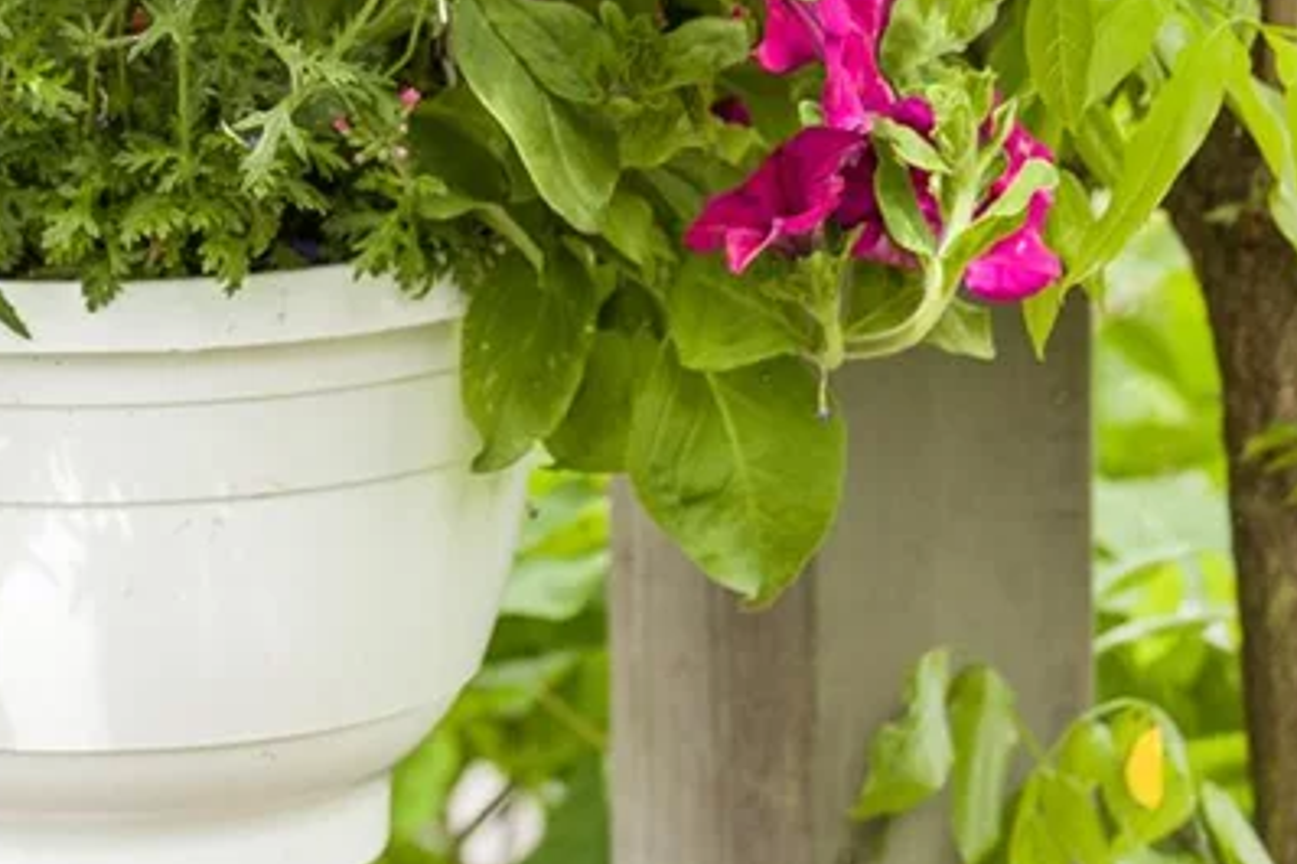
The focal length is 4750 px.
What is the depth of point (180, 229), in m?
1.312
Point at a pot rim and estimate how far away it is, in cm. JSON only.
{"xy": [63, 314], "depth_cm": 131.3}
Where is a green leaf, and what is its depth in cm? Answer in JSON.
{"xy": [1165, 145], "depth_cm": 126.5}
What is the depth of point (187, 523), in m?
1.334
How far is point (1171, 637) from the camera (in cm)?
187.2
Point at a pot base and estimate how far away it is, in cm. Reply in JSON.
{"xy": [63, 852], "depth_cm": 137.9}
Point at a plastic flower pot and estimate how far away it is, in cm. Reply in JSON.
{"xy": [60, 575], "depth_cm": 133.3}
